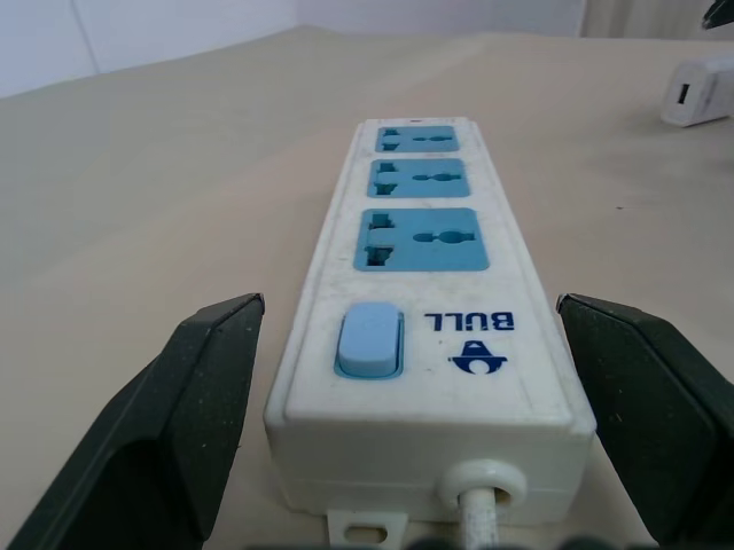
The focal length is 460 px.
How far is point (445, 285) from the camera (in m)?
0.10
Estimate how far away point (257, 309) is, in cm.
10.6
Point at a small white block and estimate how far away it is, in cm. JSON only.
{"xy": [697, 91], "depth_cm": 26.1}
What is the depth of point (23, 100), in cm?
45.2
